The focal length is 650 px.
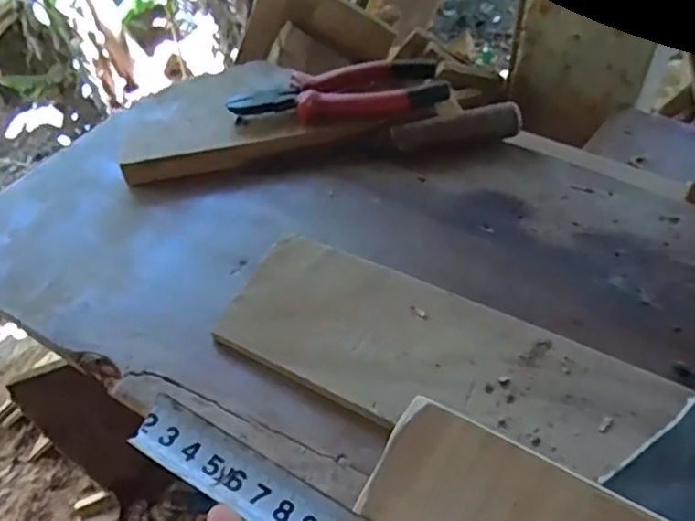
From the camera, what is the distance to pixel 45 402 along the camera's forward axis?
2.768 ft

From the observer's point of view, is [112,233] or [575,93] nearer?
[112,233]

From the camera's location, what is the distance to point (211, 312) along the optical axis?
0.457 meters

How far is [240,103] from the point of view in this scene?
1.834ft

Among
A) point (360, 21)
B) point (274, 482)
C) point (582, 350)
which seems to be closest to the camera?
point (274, 482)

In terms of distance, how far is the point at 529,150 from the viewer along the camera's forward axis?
55.9 centimetres

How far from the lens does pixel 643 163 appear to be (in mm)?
674

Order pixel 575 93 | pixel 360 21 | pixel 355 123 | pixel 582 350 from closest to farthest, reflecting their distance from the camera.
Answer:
1. pixel 582 350
2. pixel 355 123
3. pixel 360 21
4. pixel 575 93

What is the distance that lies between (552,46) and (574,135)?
0.116m

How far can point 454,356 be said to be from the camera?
40.2 cm

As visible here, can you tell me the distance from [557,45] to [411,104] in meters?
0.307

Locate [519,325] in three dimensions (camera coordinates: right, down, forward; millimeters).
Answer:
(110, 42, 412)

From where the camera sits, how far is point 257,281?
1.504 ft

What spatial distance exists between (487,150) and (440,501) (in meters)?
0.388

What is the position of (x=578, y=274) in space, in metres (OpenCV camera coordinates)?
(0.164, 0.010, 0.462)

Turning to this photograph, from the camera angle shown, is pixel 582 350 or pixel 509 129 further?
pixel 509 129

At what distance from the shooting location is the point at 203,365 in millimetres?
429

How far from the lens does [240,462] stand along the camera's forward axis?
228 mm

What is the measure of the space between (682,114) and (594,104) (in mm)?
1697

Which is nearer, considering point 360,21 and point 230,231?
point 230,231

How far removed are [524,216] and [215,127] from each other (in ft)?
0.903

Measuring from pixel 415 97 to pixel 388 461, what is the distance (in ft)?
1.280

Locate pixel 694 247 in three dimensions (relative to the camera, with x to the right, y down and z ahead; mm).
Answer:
(250, -10, 468)
